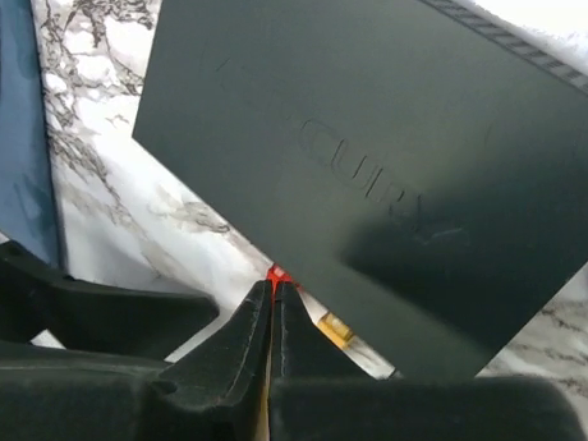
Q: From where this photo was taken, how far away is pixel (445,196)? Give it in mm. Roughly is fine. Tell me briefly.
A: 135 millimeters, roughly.
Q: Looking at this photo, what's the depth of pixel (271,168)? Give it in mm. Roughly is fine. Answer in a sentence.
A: It's roughly 169 millimeters from the lens.
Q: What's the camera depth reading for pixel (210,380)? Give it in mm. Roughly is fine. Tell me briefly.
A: Roughly 77 millimeters from the viewpoint.
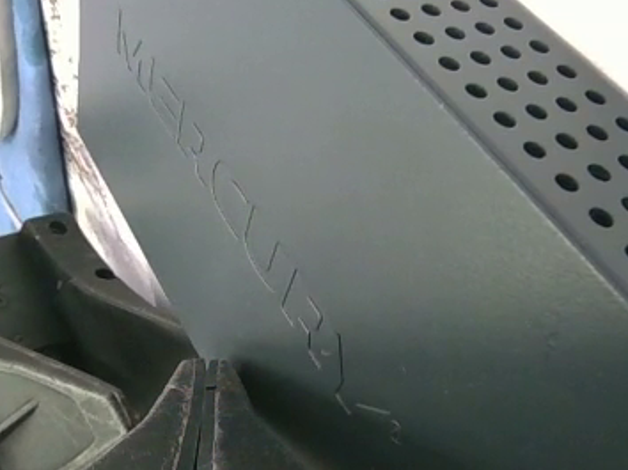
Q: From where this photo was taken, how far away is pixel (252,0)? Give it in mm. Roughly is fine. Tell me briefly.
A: 104 millimeters, roughly.
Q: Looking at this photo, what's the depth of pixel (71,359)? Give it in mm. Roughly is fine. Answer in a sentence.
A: It's roughly 251 millimeters from the lens.
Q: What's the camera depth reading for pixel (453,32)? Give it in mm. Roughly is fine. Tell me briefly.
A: Roughly 88 millimeters from the viewpoint.
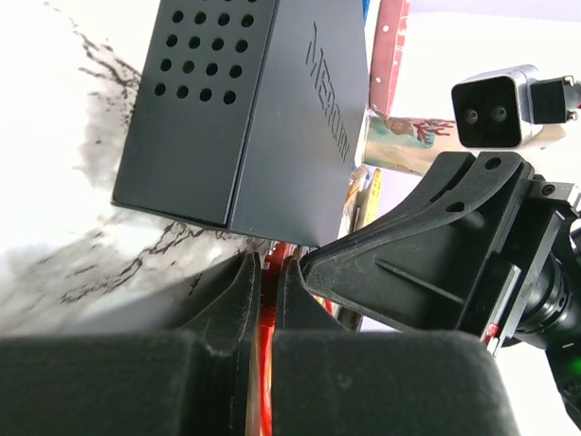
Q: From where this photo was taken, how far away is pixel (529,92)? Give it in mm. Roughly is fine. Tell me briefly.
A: 197 millimeters, roughly.
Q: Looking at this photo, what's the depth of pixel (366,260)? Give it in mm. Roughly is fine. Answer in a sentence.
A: It's roughly 162 millimeters from the lens.
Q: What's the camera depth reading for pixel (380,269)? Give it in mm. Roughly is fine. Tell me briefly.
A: Roughly 166 millimeters from the viewpoint.
